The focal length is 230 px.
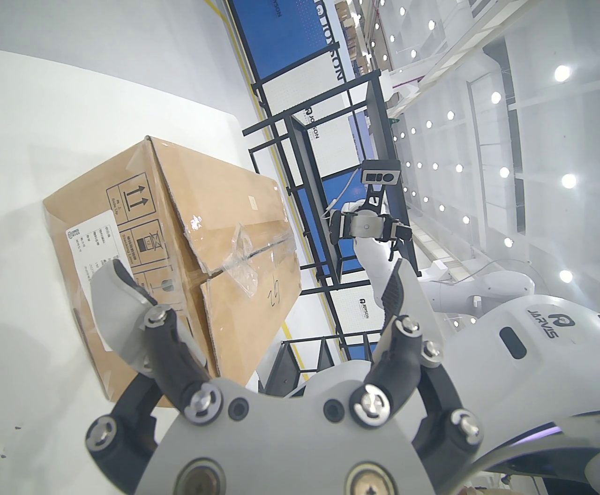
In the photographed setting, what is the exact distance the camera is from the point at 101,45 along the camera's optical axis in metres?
0.99

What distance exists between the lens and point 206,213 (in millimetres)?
206

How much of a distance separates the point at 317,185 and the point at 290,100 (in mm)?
2108

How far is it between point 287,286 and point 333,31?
3259 mm

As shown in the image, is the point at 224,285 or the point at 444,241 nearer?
the point at 224,285

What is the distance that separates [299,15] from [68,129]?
3290 millimetres

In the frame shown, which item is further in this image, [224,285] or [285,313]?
[285,313]

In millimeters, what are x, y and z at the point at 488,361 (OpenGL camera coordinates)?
(341, -187, -357)

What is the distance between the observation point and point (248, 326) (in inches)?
9.66

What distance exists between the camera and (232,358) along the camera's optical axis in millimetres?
208

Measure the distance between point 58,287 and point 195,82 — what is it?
80.06 inches

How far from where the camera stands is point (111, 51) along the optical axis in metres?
1.03

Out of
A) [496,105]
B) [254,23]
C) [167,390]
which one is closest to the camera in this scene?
[167,390]

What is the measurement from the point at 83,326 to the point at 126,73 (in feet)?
4.88

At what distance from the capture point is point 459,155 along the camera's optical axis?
4433mm

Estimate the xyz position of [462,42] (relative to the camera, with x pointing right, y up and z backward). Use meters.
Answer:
(2.854, 3.394, -3.265)

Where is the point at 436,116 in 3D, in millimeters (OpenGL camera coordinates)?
(3213, 2920, -4635)

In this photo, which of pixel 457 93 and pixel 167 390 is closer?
pixel 167 390

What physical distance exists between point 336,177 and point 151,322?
2982mm

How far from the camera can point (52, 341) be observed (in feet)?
0.68

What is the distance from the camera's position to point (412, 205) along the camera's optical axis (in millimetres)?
5772

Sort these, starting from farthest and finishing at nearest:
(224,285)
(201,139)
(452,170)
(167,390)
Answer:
(452,170)
(201,139)
(224,285)
(167,390)

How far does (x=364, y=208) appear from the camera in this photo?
0.47 metres
